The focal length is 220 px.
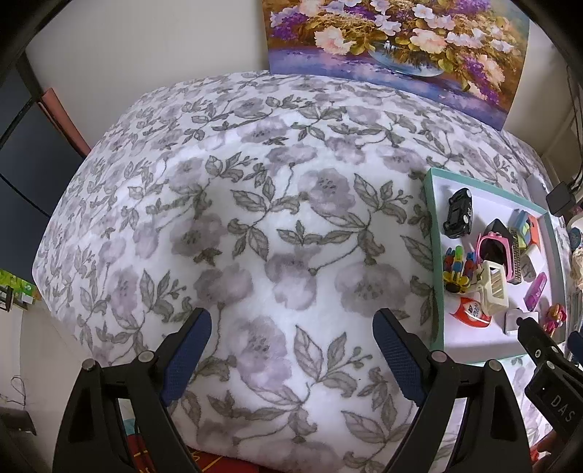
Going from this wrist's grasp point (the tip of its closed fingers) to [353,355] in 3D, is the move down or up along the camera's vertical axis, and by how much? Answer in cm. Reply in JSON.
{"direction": "down", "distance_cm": 6.6}

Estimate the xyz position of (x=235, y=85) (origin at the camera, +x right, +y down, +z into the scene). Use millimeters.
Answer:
(-130, -388, 412)

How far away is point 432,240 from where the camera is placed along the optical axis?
21.9 cm

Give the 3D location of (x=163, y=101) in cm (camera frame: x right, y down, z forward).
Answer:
(-35.2, -41.1, 44.4)

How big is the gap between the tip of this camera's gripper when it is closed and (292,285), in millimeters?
94

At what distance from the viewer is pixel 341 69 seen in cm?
36.9

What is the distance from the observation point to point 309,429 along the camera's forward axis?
0.17 meters

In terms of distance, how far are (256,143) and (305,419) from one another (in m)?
0.36

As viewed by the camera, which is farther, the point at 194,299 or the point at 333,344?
the point at 194,299

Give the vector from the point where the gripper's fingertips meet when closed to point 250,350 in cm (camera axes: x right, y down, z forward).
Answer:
(-3.9, 6.3, 7.2)

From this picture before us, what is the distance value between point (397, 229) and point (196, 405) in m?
0.30

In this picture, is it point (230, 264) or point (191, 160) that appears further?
point (191, 160)

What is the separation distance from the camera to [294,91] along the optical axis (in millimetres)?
369

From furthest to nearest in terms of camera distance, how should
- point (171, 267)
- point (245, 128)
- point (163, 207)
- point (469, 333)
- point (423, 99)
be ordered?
1. point (423, 99)
2. point (245, 128)
3. point (163, 207)
4. point (171, 267)
5. point (469, 333)

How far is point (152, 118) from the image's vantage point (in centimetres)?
41.2

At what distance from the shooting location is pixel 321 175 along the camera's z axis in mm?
276

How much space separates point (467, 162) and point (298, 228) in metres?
0.32

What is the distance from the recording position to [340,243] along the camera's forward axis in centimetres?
23.8

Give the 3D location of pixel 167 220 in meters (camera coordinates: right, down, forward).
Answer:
(-0.169, -0.041, 0.273)

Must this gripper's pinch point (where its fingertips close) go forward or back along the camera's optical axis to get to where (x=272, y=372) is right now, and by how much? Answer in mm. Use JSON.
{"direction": "forward", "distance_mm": 62}

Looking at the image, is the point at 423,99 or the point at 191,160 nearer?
the point at 191,160

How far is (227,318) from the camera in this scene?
217 mm

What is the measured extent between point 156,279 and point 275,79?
478mm

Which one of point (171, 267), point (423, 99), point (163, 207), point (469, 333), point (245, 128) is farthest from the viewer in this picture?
point (423, 99)

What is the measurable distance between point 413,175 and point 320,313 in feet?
0.73

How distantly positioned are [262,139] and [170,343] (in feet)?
1.04

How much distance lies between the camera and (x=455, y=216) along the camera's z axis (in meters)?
0.21
